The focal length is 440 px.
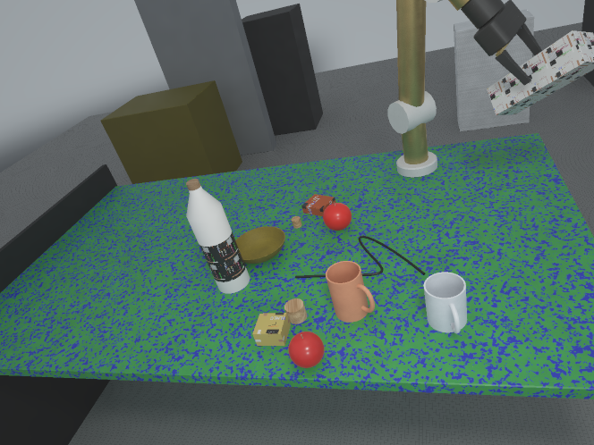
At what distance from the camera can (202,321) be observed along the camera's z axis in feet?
3.542

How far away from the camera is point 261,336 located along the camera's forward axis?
94.3 centimetres

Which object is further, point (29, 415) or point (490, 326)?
point (29, 415)

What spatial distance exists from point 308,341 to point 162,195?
3.767 ft

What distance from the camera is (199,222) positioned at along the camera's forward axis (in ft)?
3.381

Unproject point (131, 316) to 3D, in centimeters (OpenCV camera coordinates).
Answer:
(-44.2, 25.2, 116.4)

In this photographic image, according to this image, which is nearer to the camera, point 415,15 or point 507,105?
point 507,105

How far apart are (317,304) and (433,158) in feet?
2.238

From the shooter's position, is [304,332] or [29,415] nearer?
[304,332]

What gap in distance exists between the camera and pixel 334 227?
4.065 ft

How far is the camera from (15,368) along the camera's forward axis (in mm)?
1099

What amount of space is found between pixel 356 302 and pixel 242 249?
0.457 meters

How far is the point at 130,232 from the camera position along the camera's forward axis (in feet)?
5.178

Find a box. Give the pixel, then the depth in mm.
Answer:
[547,72], 898 mm

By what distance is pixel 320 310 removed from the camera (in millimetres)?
1012

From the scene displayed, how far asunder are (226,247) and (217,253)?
0.025m

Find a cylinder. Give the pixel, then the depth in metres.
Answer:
[295,311], 0.974 metres

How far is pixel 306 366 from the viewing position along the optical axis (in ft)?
2.811

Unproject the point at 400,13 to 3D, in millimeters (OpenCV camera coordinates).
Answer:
(272, -548, 1172)
